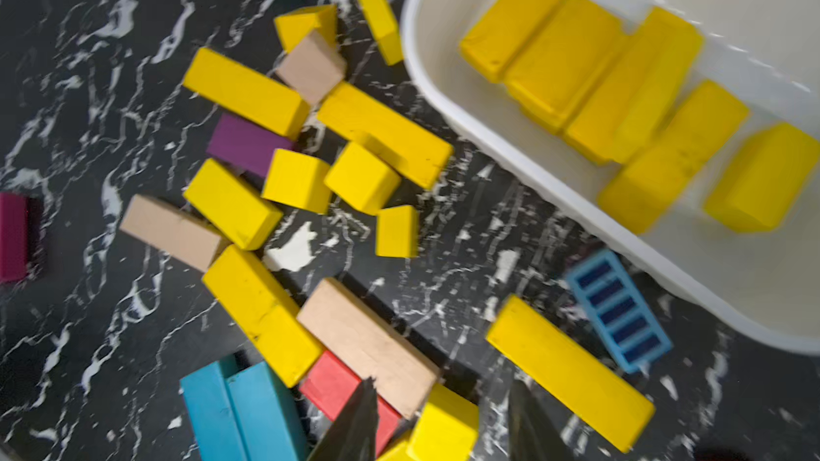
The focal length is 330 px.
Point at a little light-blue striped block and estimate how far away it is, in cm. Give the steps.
Pixel: (608, 296)
Edges: (594, 326), (641, 296)
Size in pixels = √((641 - 594)² + (326 - 296)²) = 56 px
True size ≈ 3.1 cm
Depth = focal length · true size / size in pixels = 330 · 3.1 / 56 = 18.3 cm
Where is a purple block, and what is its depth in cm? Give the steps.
Pixel: (244, 144)
Edges: (240, 167), (259, 126)
Size in pixels = √((259 - 240)² + (167 - 126)²) = 45 px
True size ≈ 2.9 cm
Depth = focal length · true size / size in pixels = 330 · 2.9 / 45 = 21.3 cm
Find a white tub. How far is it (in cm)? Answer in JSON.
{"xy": [811, 15], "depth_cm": 17.0}
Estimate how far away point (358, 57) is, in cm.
23.7
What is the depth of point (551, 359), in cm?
18.4
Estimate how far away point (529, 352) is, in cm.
18.6
